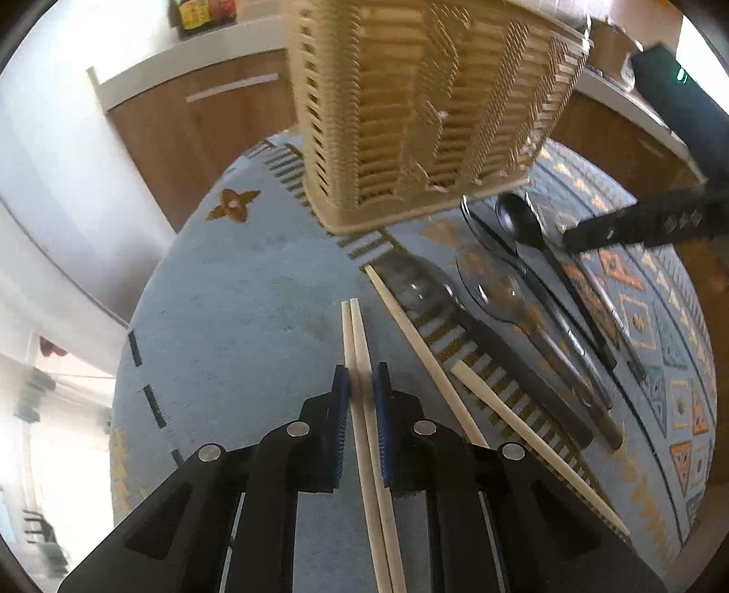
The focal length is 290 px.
Which is the far one, the tablecloth @ (252,298) or the point at (535,494)? Answer: My answer is the tablecloth @ (252,298).
How far away does the paired chopsticks @ (359,349) sit from the point where this was shot? Answer: It's roughly 13.2 cm from the lens.
the depth at the point at (199,247)? Answer: 16.2 cm, roughly.
